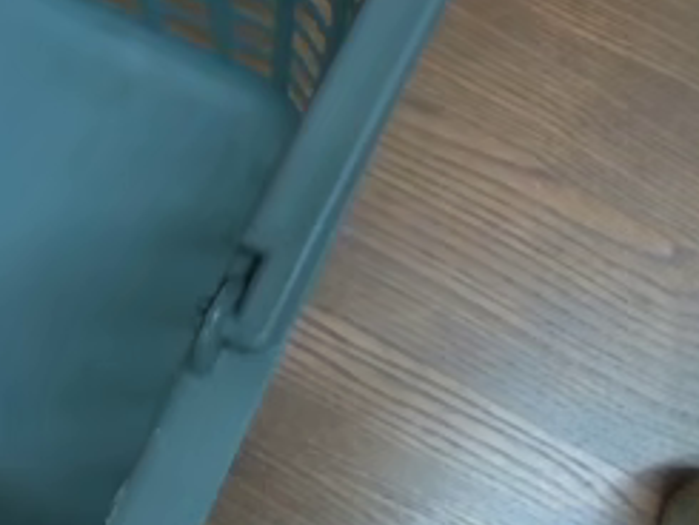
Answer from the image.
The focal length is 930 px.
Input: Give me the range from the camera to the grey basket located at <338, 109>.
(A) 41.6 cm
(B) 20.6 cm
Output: (B) 20.6 cm
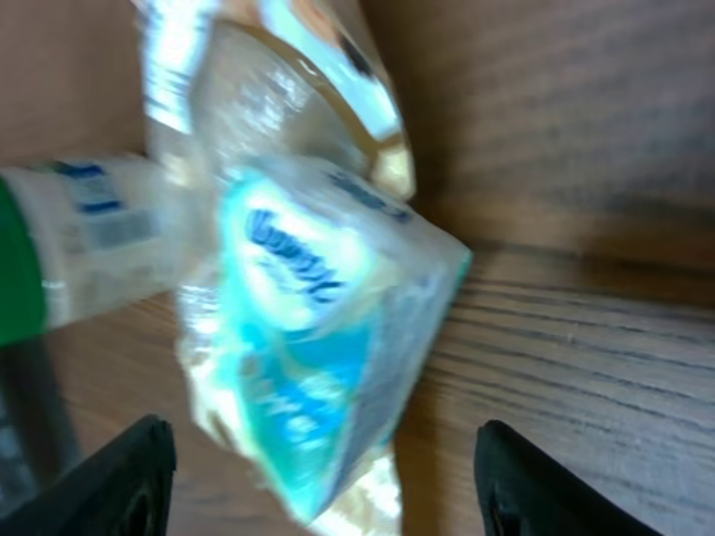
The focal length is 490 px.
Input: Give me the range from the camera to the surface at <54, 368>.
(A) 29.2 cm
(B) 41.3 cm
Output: (B) 41.3 cm
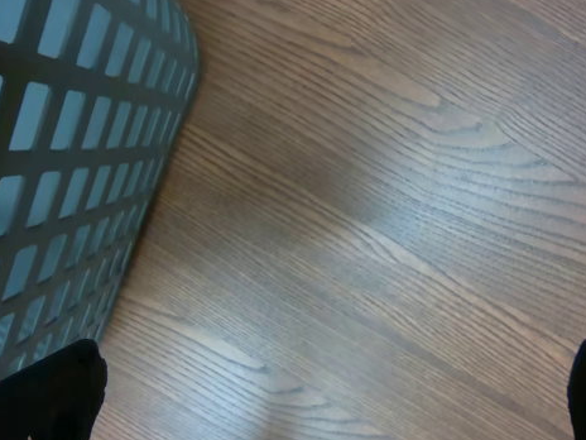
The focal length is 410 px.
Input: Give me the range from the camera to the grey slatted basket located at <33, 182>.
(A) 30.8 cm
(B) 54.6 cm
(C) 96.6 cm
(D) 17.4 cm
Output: (D) 17.4 cm
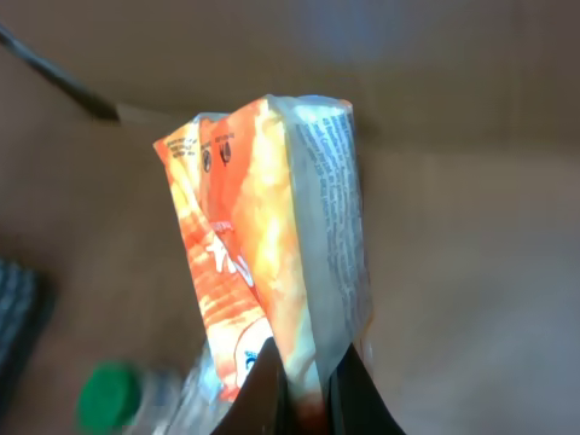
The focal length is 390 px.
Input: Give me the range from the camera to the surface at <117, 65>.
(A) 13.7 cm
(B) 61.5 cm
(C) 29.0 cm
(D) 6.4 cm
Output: (B) 61.5 cm
